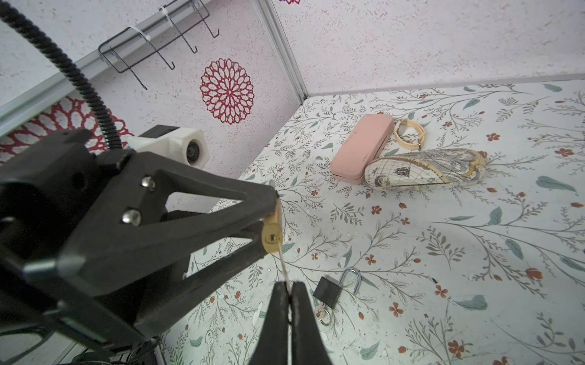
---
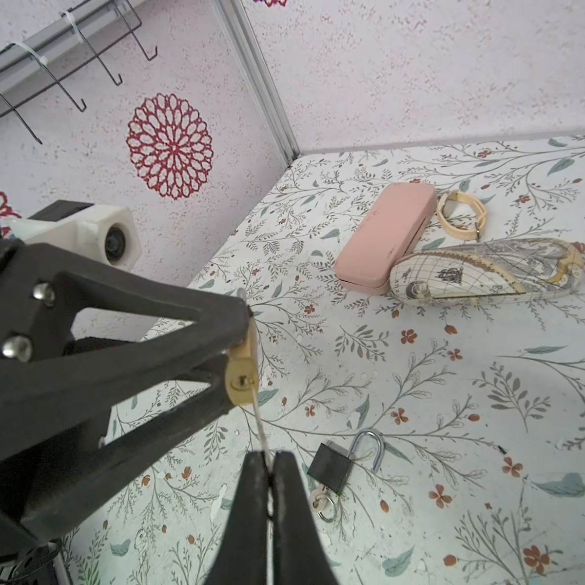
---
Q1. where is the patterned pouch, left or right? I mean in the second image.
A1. right

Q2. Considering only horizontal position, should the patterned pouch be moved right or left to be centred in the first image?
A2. left

